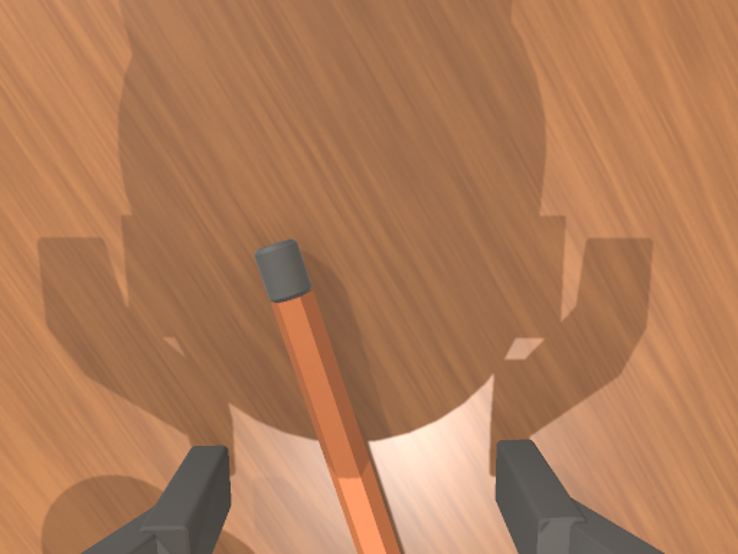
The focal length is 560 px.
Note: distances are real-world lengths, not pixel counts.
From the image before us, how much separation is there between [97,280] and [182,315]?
0.022 meters

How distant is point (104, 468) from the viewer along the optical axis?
146 mm

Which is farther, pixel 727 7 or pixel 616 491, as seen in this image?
pixel 616 491

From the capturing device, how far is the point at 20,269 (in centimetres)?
13.7

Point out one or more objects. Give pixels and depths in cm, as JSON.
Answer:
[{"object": "pencil", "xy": [326, 396], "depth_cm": 13.2}]

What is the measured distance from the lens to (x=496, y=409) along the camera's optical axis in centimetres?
14.2

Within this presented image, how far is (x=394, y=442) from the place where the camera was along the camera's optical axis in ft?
0.473

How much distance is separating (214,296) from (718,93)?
0.129m

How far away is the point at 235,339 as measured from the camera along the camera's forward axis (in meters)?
0.140

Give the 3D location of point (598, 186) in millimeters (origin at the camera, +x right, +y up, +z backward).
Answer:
(55, 22, -133)

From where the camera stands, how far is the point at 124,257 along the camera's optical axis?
136 mm

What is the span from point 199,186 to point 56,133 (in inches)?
1.40

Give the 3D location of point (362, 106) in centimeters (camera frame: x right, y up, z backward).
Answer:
(-0.2, 4.0, -13.0)

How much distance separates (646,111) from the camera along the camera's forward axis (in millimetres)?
130

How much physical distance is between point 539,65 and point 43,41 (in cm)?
11.4

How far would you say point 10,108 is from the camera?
0.428 ft
